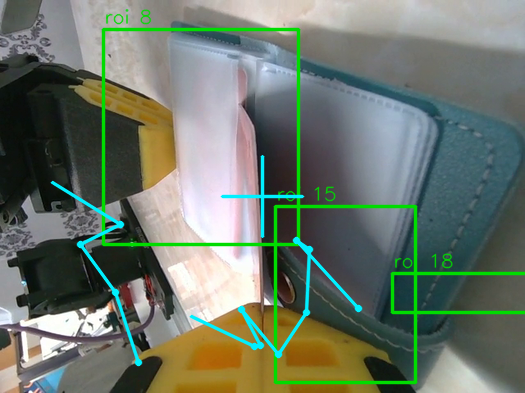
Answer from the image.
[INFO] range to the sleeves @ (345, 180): 0.084 m
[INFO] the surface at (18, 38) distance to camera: 0.490 m
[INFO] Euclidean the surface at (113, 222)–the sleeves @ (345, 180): 0.495 m
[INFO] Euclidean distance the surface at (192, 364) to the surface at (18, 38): 0.623 m
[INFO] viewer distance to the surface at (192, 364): 0.065 m
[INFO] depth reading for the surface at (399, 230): 0.074 m
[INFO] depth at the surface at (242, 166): 0.119 m
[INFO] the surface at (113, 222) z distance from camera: 0.506 m
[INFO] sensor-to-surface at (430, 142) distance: 0.064 m
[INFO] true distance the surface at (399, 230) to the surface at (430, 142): 0.021 m
